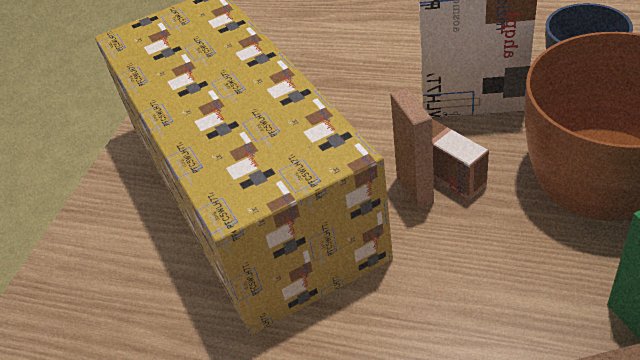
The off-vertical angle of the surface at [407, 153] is 0°.
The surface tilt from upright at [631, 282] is 0°.
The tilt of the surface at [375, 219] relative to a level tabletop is 90°.
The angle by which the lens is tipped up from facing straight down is 45°.
